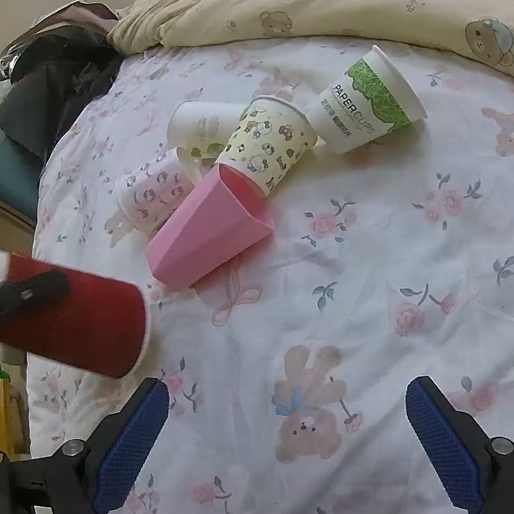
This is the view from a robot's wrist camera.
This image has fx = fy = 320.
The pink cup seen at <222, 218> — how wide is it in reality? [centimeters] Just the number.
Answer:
5.7
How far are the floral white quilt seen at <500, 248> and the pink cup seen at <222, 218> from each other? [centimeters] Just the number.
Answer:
19.1
